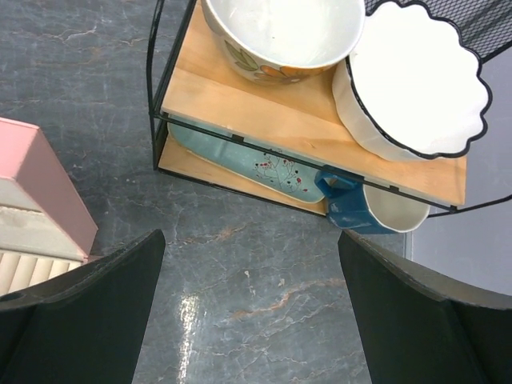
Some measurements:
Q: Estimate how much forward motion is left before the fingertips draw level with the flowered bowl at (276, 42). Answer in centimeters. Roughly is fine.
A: 18 cm.
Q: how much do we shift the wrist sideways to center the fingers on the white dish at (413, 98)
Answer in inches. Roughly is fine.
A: 6 in to the right.
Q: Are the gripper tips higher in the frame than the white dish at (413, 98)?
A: No.
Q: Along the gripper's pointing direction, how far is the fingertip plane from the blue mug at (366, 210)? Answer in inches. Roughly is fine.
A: 4 in.
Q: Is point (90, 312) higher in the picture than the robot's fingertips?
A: No.
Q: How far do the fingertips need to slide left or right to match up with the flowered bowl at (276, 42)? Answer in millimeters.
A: 21 mm to the right.
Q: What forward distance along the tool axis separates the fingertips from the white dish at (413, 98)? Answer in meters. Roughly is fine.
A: 0.17 m.
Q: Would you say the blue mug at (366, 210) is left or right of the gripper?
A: Right.
